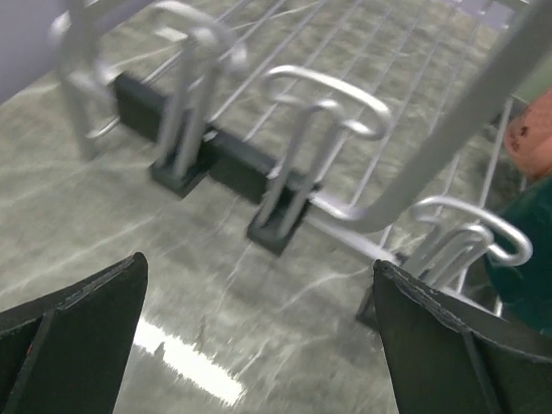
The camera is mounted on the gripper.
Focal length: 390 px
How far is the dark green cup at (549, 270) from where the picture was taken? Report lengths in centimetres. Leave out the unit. 19
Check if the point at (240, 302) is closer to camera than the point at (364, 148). yes
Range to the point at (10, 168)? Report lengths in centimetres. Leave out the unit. 24
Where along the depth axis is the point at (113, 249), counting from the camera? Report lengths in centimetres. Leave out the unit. 22
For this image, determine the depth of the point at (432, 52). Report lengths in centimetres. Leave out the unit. 38
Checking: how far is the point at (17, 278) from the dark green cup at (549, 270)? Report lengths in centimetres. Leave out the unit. 27
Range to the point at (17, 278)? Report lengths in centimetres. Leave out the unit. 20
